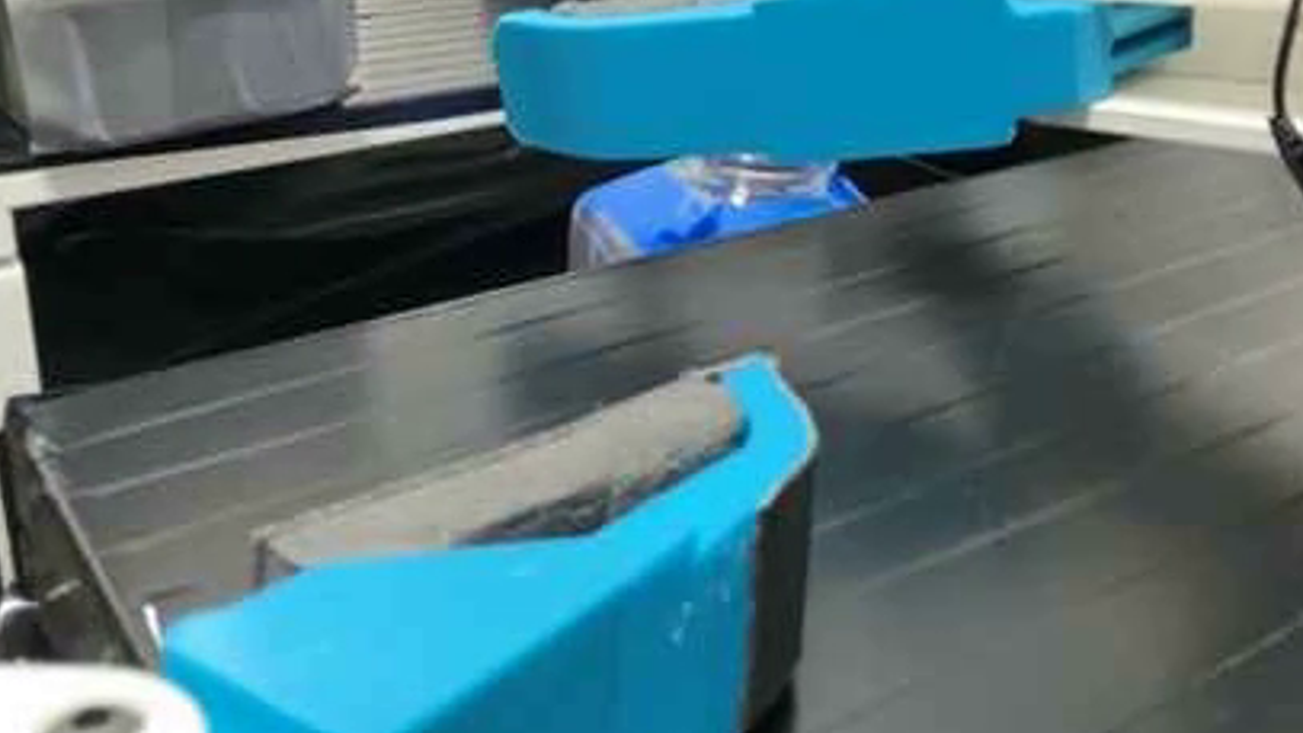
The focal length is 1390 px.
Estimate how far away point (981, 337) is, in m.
0.255
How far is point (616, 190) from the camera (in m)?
0.359
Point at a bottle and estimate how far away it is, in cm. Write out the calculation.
Pixel: (715, 209)
Edge pixels: (572, 229), (840, 166)
Span in the image = sqrt((840 - 572)^2 + (229 - 166)^2) = 275 px
Real span: about 7.0 cm
Distance = focal length * real span / span in the image = 1390 * 7.0 / 275 = 35.4 cm
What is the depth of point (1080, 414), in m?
0.229
